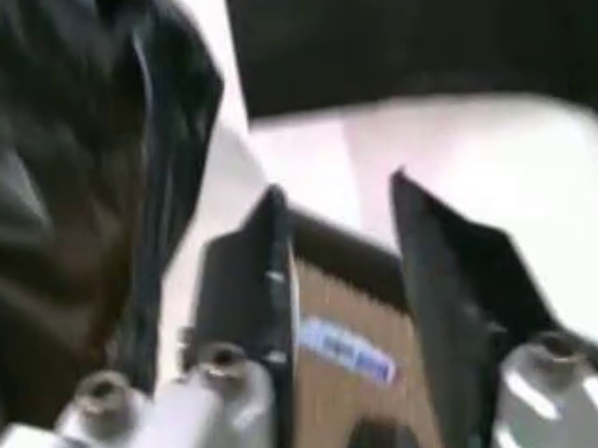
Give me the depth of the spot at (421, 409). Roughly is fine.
0.53m.
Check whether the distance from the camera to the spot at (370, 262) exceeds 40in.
No.
